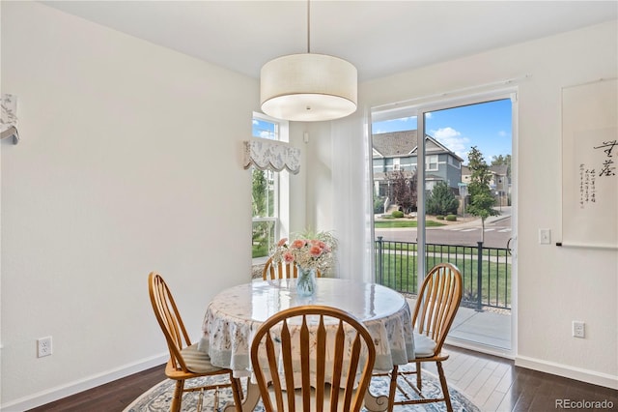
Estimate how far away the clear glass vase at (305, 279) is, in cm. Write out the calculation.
Edges: (307, 267), (305, 296)
Physical size ≈ 16.9 cm
Apparent size = √((307 - 305)² + (296 - 267)²) = 29 px
Focal length ≈ 370 px
Distance from the camera = focal length × physical size / apparent size = 370 × 16.9 / 29 = 215.6 cm
